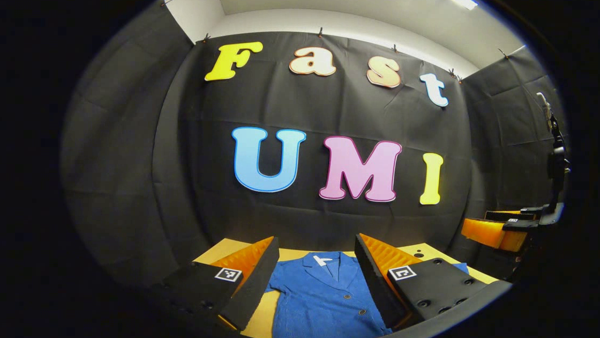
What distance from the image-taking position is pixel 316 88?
69.7 cm

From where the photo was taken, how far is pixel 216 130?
74.8 centimetres

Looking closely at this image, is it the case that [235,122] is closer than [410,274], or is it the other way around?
[410,274]

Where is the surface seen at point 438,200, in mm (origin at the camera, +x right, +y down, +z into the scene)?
(743, 206, 688)

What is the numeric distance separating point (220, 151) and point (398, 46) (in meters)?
1.24

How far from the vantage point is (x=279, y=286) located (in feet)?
1.39

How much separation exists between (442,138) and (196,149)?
129.9cm

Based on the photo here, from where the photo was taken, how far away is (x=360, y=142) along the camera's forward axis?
2.302 ft

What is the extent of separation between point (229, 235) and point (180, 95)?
36.58 inches

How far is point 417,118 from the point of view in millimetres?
667

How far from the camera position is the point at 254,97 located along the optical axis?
2.362 feet

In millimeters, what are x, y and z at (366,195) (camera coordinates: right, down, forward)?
(295, 134, 713)

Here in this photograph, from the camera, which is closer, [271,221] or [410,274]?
[410,274]

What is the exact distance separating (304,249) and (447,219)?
0.85m

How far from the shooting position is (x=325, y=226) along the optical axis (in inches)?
29.47

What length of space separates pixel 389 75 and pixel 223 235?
1300 millimetres

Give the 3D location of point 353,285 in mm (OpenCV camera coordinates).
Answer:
(154, 413, 393)

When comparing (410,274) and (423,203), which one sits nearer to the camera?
(410,274)

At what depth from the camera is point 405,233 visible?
0.72 metres

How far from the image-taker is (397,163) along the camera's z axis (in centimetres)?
69.4

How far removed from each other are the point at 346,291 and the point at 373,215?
0.45 metres
